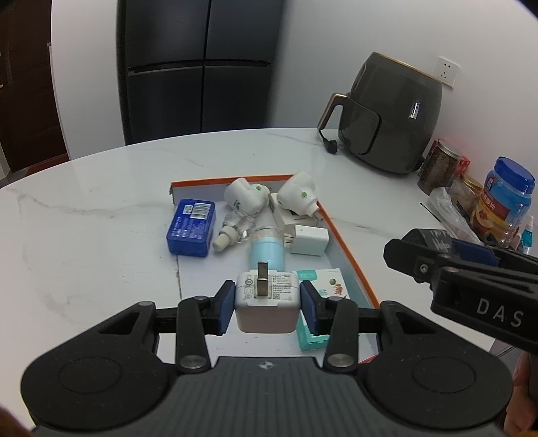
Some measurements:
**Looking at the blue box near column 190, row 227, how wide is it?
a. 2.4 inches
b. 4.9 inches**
a

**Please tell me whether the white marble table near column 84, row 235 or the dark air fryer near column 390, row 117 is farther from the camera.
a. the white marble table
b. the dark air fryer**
b

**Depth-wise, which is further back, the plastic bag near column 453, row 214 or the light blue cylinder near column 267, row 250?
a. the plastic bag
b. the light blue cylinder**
a

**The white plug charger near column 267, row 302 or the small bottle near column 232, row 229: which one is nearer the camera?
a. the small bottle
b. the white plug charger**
b

